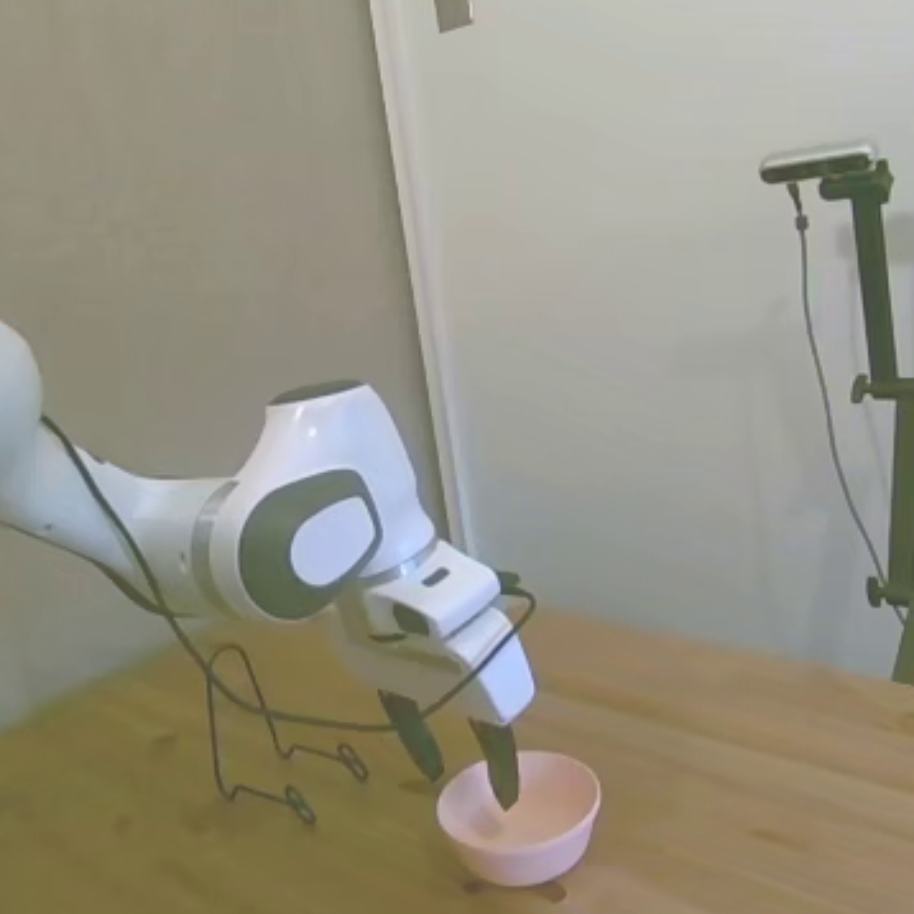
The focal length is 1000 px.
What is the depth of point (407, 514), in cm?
70.2
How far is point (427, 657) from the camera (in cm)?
73.0
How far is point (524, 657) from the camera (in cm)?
70.2
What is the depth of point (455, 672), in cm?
70.7
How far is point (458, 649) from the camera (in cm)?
67.7
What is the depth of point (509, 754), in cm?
75.5
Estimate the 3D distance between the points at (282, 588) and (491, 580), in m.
0.155
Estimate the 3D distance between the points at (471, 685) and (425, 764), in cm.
15.9
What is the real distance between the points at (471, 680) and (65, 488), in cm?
29.3
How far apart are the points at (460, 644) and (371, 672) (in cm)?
14.9
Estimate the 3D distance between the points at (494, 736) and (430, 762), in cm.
11.2
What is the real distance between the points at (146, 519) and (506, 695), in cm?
26.9
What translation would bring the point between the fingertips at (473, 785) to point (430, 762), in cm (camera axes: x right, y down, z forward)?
-3.6, -1.2, 2.0
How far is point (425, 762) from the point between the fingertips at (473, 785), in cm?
4.5
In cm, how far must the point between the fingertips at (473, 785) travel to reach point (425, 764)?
4.5
